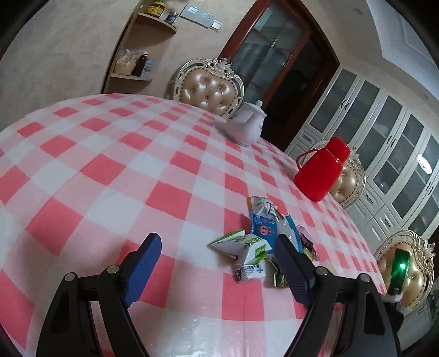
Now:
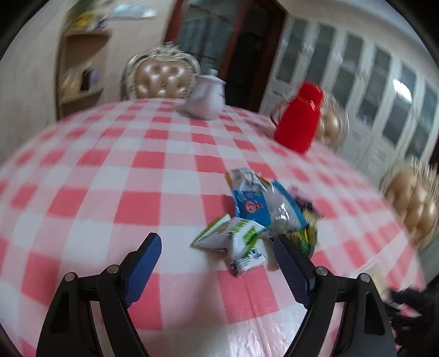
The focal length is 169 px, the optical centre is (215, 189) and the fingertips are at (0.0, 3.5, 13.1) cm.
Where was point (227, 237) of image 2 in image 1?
[243, 246]
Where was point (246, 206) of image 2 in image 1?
[260, 229]
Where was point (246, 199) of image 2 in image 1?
[262, 223]
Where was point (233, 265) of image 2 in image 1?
[239, 271]
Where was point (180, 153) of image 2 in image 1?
[212, 166]
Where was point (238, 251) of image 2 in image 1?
[248, 260]
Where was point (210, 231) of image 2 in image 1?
[227, 239]
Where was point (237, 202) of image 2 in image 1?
[253, 223]
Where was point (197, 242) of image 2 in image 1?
[214, 244]
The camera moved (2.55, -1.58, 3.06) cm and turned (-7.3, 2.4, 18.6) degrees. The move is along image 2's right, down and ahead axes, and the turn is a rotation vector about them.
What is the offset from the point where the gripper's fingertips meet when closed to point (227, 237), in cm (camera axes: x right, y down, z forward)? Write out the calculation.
In image 1: (243, 246)
Lens distortion: small
Corrected for the turn = (243, 246) rotated by (7.3, -2.4, -18.6) degrees = (248, 213)
Shift in y = 213 - 237 = -24 px
Pixels from centre = 213 - 189 = 24 px
Depth = (focal length * move down - pixels from centre * move ahead) / shift = (169 * (-1.58) - 24 * 3.06) / (-24) = (-267.02 - 73.44) / (-24) = -340.46 / (-24) = 14.2 cm
Right of the camera = (x - centre x) * depth / focal length = (227 - 215) * 14.2 / 169 = 1.0 cm
Down from the camera = (y - centre y) * depth / focal length = (237 - 189) * 14.2 / 169 = 4.0 cm
Offset = (right, down, depth) - fingertips = (1.0, 4.0, 14.2) - (0.0, 3.5, 13.1) = (1.0, 0.5, 1.1) cm
Would closing now pinch that exact spot? maybe
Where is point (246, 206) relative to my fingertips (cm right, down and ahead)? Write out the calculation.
In image 1: (260, 229)
Lens distortion: small
Corrected for the turn = (260, 229) rotated by (7.3, -2.4, -18.6) degrees = (259, 192)
Shift in y = 192 - 206 = -14 px
Pixels from centre = 192 - 189 = 3 px
Depth = (focal length * move down - pixels from centre * move ahead) / shift = (169 * (-1.58) - 3 * 3.06) / (-14) = (-267.02 - 9.18) / (-14) = -276.2 / (-14) = 19.7 cm
Right of the camera = (x - centre x) * depth / focal length = (246 - 215) * 19.7 / 169 = 3.6 cm
Down from the camera = (y - centre y) * depth / focal length = (206 - 189) * 19.7 / 169 = 2.0 cm
Offset = (right, down, depth) - fingertips = (3.6, 2.0, 19.7) - (0.0, 3.5, 13.1) = (3.6, -1.5, 6.6) cm
Would closing now pinch that exact spot? no
